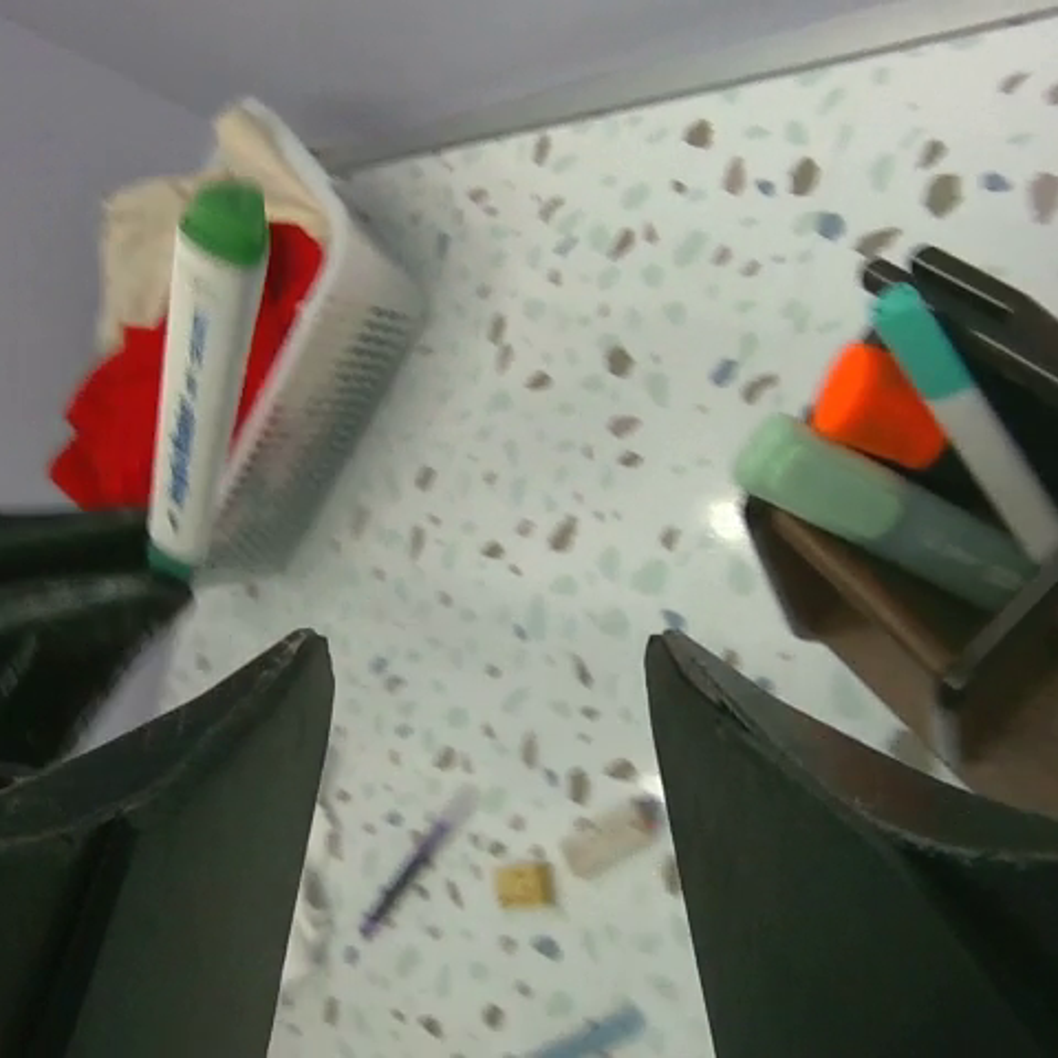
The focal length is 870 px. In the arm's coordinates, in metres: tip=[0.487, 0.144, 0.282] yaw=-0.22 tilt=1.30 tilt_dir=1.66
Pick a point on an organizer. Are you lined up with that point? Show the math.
Organizer: at (1045, 695)
Where the gripper would land if lowered vertically: (1018, 723)
Gap right in the image ~ 0.036 m
Gap up in the image ~ 0.001 m
Image right, in the arm's axes = (cos(yaw), sin(yaw)) = (cos(-0.22), sin(-0.22)) = (0.976, -0.218)
Image up, in the arm's axes = (-sin(yaw), cos(yaw)) = (0.218, 0.976)
Move = gap right * image right + gap up * image up = 0.036 * (0.976, -0.218) + 0.001 * (0.218, 0.976) = (0.035, -0.007) m
New position = tip + move = (0.487, 0.144) + (0.035, -0.007) = (0.522, 0.137) m
Length of the move = sqrt(0.035**2 + (-0.007)**2) = 0.036 m
Lined up (within 0.02 m)? 0.036 >= 0.02, so no
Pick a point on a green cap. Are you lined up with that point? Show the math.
Green cap: at (223, 221)
Where the gripper would land if lowered vertically: (1018, 723)
Gap right in the image ~ 0.009 m, after correcting for the viewing angle (in raw pixels, the point is left of the landing spot)
Gap up in the image ~ 0.053 m
Image right, in the arm's axes = (cos(yaw), sin(yaw)) = (cos(-0.22), sin(-0.22)) = (0.976, -0.218)
Image up, in the arm's axes = (-sin(yaw), cos(yaw)) = (0.218, 0.976)
Move = gap right * image right + gap up * image up = 0.009 * (0.976, -0.218) + 0.053 * (0.218, 0.976) = (0.020, 0.050) m
New position = tip + move = (0.487, 0.144) + (0.020, 0.050) = (0.507, 0.194) m
Length of the move = sqrt(0.020**2 + 0.050**2) = 0.054 m
Lined up (within 0.02 m)? 0.054 >= 0.02, so no
